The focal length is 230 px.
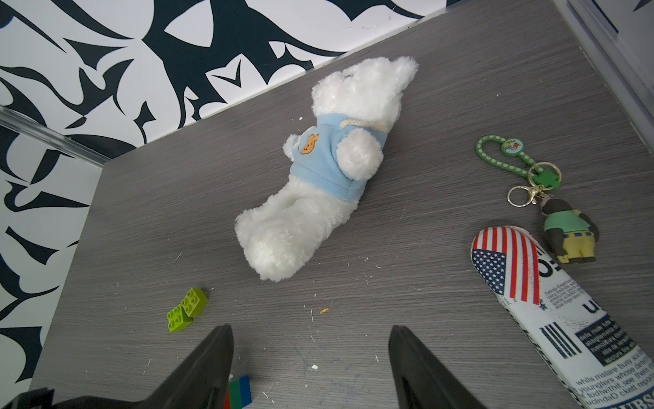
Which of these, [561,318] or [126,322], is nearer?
[561,318]

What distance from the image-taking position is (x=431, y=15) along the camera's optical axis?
16.78 inches

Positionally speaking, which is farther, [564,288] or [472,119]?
[472,119]

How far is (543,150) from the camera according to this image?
27.2 cm

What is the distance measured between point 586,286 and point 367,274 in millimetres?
210

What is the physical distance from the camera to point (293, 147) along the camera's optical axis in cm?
37.5

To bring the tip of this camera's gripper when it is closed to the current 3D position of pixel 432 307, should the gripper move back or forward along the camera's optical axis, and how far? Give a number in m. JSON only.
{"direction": "forward", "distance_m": 0.169}

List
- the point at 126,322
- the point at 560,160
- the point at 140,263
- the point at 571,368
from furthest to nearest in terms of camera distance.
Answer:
the point at 140,263 → the point at 126,322 → the point at 560,160 → the point at 571,368

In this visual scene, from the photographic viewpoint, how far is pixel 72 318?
1.867 feet

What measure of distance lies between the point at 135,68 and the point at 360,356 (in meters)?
0.700

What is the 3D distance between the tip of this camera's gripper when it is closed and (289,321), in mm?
260

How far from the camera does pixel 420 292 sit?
27.4 cm

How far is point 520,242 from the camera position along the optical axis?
230 millimetres

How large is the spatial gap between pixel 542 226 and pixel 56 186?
43.20 inches

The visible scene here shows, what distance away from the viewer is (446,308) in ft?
0.847

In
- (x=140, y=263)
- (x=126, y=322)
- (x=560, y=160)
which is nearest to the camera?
(x=560, y=160)

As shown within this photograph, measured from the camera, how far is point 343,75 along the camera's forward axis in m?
0.303

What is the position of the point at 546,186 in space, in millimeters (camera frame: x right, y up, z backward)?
(257, 20, -254)

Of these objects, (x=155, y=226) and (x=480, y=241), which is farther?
(x=155, y=226)

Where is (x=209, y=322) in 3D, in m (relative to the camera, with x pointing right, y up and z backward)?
(-0.178, -0.184, -0.388)

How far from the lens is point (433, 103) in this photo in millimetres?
352

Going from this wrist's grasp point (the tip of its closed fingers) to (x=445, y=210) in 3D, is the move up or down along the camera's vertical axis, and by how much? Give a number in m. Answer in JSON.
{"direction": "up", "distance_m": 0.045}

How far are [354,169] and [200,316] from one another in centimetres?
36.3

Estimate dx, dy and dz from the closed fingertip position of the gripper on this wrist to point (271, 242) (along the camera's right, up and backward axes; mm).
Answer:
(-42, 18, -125)

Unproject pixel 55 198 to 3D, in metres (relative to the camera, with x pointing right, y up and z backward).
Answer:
(-0.758, 0.020, -0.668)

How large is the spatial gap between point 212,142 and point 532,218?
61.0 centimetres

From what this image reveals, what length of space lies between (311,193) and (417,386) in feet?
0.736
